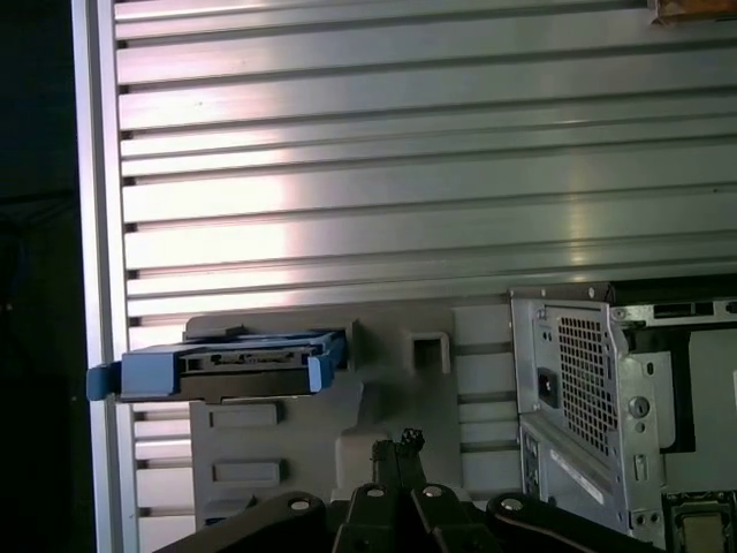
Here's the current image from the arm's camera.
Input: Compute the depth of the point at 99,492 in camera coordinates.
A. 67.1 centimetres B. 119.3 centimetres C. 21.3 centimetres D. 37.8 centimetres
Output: D
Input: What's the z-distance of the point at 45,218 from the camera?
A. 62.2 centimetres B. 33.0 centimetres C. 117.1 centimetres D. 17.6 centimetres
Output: C
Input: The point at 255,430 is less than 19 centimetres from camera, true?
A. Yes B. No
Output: B
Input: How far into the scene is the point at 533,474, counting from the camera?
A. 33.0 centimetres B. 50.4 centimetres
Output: A
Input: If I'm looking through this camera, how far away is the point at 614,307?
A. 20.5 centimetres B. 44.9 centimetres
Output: A
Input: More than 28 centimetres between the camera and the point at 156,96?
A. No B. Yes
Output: B
